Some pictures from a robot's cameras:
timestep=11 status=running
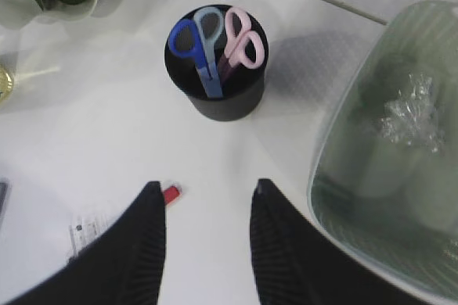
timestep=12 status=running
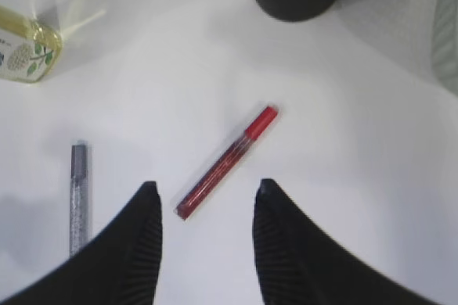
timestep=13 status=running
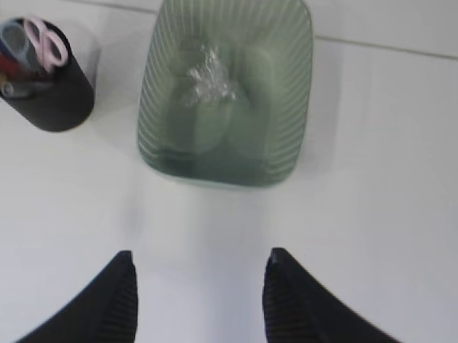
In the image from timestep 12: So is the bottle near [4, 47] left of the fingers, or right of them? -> Left for the bottle near [4, 47].
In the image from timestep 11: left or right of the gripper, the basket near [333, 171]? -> Easy: right.
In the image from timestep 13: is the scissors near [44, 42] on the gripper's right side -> no
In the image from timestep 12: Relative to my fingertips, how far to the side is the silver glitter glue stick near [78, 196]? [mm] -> Around 117 mm left.
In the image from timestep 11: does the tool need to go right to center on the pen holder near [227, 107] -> yes
